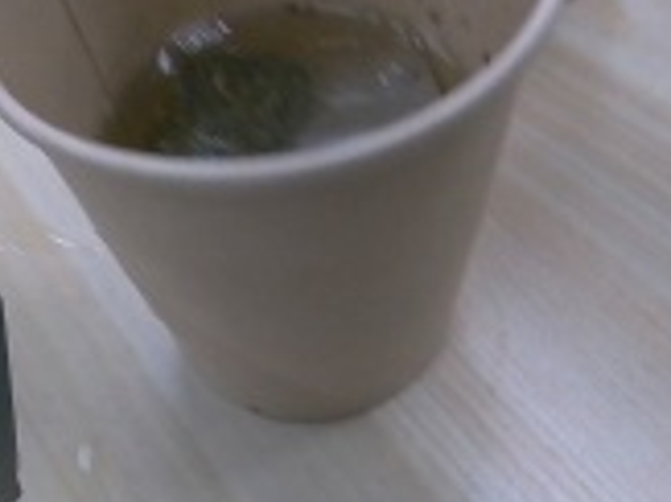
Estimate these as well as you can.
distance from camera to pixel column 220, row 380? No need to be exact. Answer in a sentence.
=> Pixel column 220, row 380 sits about 16 centimeters away.
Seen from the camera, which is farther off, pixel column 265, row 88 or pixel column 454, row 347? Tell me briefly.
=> Probably pixel column 454, row 347.
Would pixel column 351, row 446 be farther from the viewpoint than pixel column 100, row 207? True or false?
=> true
